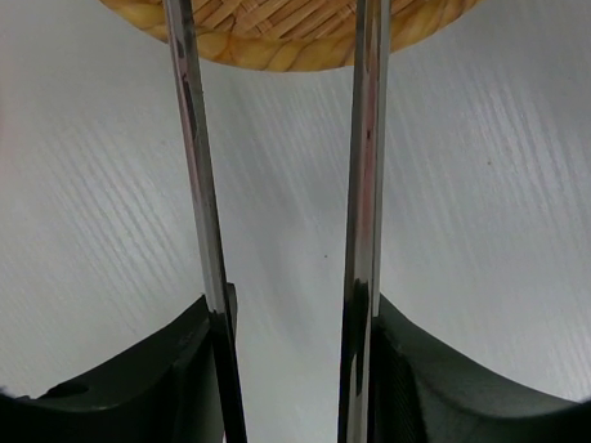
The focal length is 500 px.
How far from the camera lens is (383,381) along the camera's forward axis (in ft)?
0.346

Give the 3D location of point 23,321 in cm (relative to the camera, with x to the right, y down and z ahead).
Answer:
(-12.0, 4.4, 21.8)

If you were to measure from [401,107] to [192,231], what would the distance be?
0.092 m

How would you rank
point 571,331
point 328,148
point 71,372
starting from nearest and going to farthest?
point 328,148 < point 571,331 < point 71,372

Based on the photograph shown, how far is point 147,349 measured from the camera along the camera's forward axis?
0.310ft

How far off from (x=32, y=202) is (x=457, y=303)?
0.575ft

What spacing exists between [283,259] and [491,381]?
0.128 m

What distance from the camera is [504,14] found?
0.166m

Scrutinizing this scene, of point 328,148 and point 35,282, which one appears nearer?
point 328,148

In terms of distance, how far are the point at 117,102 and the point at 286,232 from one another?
3.11 inches

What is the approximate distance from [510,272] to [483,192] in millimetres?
36

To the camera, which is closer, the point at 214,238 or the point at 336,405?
the point at 214,238

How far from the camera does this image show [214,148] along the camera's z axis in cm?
18.7

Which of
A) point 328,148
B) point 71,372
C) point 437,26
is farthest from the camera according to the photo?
point 71,372

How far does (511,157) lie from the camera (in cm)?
18.2

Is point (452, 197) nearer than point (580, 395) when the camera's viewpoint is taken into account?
Yes

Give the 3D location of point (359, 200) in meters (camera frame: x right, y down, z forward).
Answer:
(0.024, -0.008, 0.191)

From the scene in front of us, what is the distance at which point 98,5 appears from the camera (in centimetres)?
17.2

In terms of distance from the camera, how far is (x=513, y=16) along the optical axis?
166 millimetres

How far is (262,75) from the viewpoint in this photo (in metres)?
0.177

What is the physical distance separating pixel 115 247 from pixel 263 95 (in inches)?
3.40

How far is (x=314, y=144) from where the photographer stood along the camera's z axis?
184 mm

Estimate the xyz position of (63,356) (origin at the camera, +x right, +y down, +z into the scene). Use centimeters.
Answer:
(-10.5, 6.1, 22.4)
